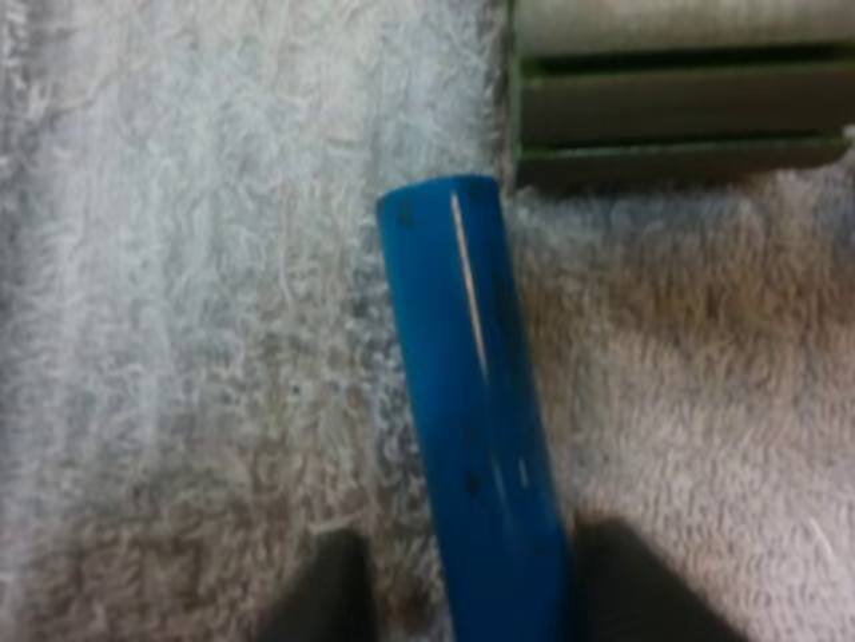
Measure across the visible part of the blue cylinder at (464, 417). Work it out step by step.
Real span ≈ 1.7 cm
Opposite edges: (418, 426), (536, 403)
Span in pixels = √((536 − 418)² + (426 − 403)²) = 120 px
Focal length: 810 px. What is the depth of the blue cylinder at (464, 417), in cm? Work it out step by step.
Distance from the camera = focal length × real span ÷ span in pixels = 810 × 1.7 ÷ 120 = 11.5 cm
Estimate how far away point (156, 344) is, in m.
0.13
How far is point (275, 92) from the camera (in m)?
0.13
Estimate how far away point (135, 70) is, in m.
0.13
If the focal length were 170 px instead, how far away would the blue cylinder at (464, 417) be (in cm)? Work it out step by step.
Distance from the camera = focal length × real span ÷ span in pixels = 170 × 1.7 ÷ 120 = 2.4 cm
